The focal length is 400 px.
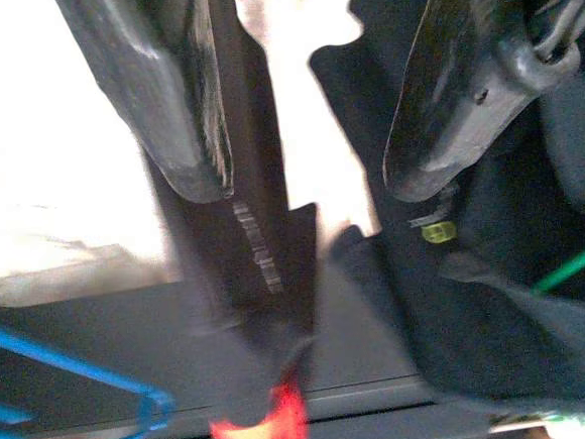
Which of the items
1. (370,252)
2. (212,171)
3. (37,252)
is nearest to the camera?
(212,171)

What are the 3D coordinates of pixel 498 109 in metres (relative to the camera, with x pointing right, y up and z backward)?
(0.033, 0.017, -0.063)

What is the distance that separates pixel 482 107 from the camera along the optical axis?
2.48 inches

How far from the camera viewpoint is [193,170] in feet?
0.252

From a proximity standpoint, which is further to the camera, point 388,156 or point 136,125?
point 388,156

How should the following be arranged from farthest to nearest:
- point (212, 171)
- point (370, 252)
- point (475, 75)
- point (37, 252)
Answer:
point (37, 252)
point (370, 252)
point (212, 171)
point (475, 75)

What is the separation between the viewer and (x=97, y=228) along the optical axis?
1.132 m

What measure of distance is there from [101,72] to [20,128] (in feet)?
3.382

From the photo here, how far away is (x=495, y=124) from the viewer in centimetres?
6.6

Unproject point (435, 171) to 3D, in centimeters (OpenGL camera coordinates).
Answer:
(2.8, 1.0, -8.0)

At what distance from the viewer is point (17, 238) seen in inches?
44.38

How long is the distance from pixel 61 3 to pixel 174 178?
3.3 cm

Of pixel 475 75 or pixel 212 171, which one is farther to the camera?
pixel 212 171

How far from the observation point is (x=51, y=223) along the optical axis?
1.100 meters

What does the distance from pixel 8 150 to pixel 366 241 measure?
0.900 m

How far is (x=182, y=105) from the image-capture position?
62 mm

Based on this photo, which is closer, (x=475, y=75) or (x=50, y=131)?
(x=475, y=75)

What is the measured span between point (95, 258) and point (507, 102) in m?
1.333

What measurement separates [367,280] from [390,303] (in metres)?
0.038

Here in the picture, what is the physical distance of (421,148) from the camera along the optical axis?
7.7cm

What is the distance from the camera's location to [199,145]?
0.071 m

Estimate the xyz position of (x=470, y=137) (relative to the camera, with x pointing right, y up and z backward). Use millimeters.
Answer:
(30, 14, -68)
